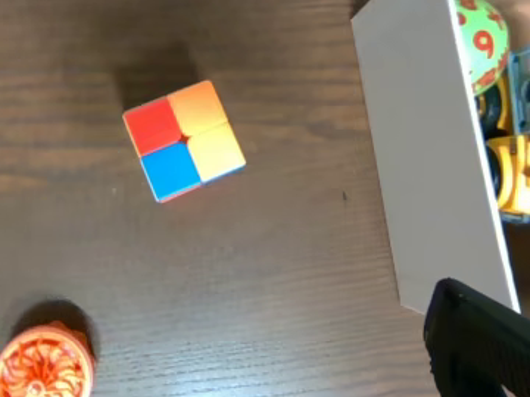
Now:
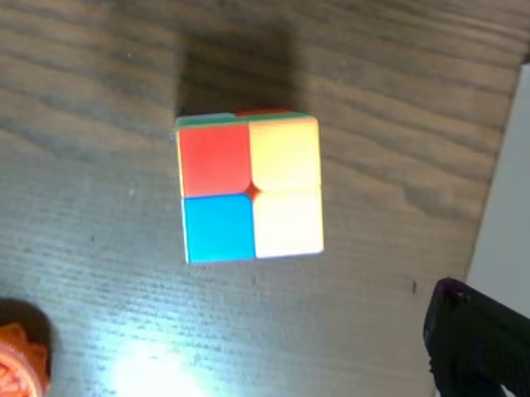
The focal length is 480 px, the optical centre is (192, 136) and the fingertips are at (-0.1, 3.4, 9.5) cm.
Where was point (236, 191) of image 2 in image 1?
[174, 142]
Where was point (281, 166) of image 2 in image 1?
[198, 117]
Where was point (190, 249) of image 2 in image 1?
[157, 190]
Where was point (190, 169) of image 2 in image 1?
[139, 138]
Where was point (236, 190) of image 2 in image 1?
[173, 141]
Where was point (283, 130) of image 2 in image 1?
[191, 93]
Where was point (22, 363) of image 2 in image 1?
[68, 338]
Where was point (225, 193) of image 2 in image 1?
[167, 145]
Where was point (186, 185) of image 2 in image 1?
[140, 148]
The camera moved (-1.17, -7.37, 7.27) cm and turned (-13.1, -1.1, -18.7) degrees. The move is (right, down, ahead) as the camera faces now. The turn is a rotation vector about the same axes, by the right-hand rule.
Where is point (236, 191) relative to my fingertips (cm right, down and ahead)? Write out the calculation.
In image 1: (174, 142)
Lens distortion: small
Without the rotation = (174, 142) rotated by (13.1, 1.1, 18.7) degrees = (200, 28)
Disparity in y = 28 − 191 = -163 px
Pixels from centre = 28 − 136 = -108 px
Depth = (focal length × move down − pixels from centre × move ahead) ÷ disparity = (480 × (-7.37) − (-108) × 7.27) ÷ (-163) = (-3537.6 − (-785.16)) ÷ (-163) = -2752.44 ÷ (-163) = 16.9 cm
Right of the camera = (x − centre x) × depth ÷ focal length = (236 − 192) × 16.9 ÷ 480 = 1.5 cm
Down from the camera = (y − centre y) × depth ÷ focal length = (191 − 136) × 16.9 ÷ 480 = 1.9 cm
Offset = (right, down, depth) − fingertips = (1.5, 1.9, 16.9) − (-0.1, 3.4, 9.5) = (1.6, -1.5, 7.4) cm
Between the fingers? no
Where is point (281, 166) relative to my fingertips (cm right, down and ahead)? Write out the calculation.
In image 1: (198, 117)
Lens distortion: small
Without the rotation = (198, 117) rotated by (13.1, 1.1, 18.7) degrees = (232, 11)
Disparity in y = 11 − 166 = -155 px
Pixels from centre = 11 − 136 = -125 px
Depth = (focal length × move down − pixels from centre × move ahead) ÷ disparity = (480 × (-7.37) − (-125) × 7.27) ÷ (-155) = (-3537.6 − (-908.75)) ÷ (-155) = -2628.85 ÷ (-155) = 17.0 cm
Right of the camera = (x − centre x) × depth ÷ focal length = (281 − 192) × 17.0 ÷ 480 = 3.2 cm
Down from the camera = (y − centre y) × depth ÷ focal length = (166 − 136) × 17.0 ÷ 480 = 1.1 cm
Offset = (right, down, depth) − fingertips = (3.2, 1.1, 17.0) − (-0.1, 3.4, 9.5) = (3.3, -2.3, 7.5) cm
Between the fingers? no
